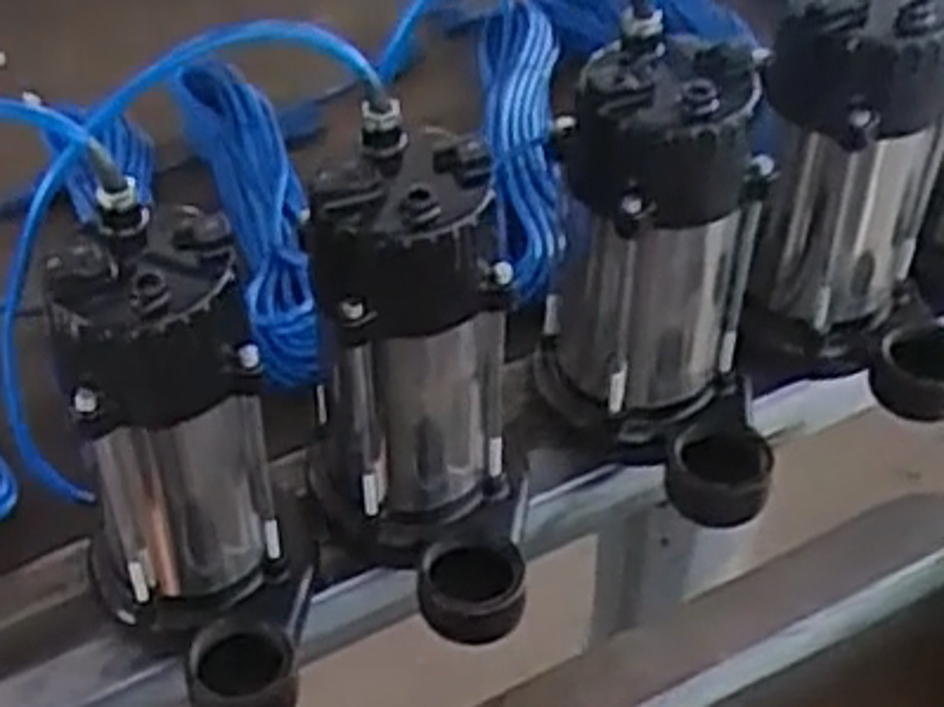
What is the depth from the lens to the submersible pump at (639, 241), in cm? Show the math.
Edge pixels: (678, 35), (678, 512)
Real span across the view ≈ 25.4 cm
Apparent span = 512 - 35 = 477 px
Focal length ≈ 1350 px
Depth = focal length * real span / apparent span = 1350 * 25.4 / 477 = 71.9 cm
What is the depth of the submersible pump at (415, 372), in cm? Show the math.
Edge pixels: (429, 127), (436, 634)
Real span across the view ≈ 25.7 cm
Apparent span = sqrt((436 - 429)^2 + (634 - 127)^2) = 507 px
Depth = focal length * real span / apparent span = 1350 * 25.7 / 507 = 68.4 cm
